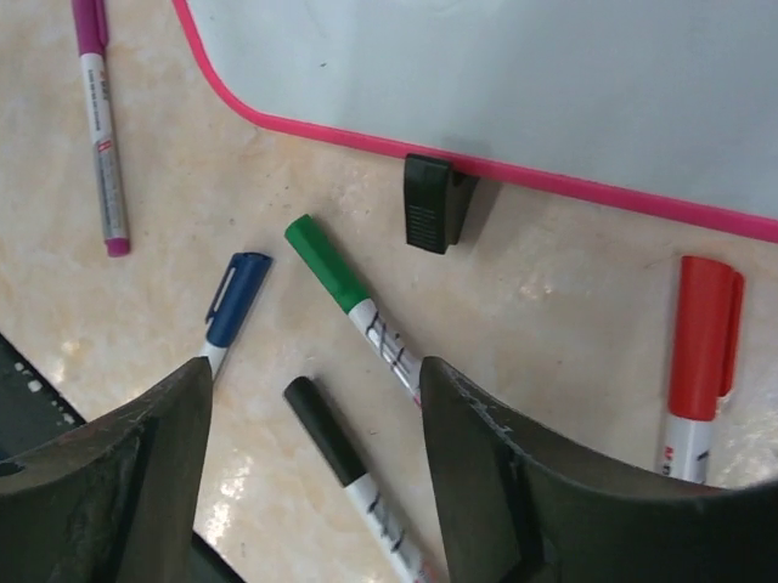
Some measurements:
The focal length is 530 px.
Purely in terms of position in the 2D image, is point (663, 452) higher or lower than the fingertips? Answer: lower
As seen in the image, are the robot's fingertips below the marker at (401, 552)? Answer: no
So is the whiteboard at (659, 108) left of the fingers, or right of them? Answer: right
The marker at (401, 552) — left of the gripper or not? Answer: no
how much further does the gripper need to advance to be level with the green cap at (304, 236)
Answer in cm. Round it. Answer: 6 cm
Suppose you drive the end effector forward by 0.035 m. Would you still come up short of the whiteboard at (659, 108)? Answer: no
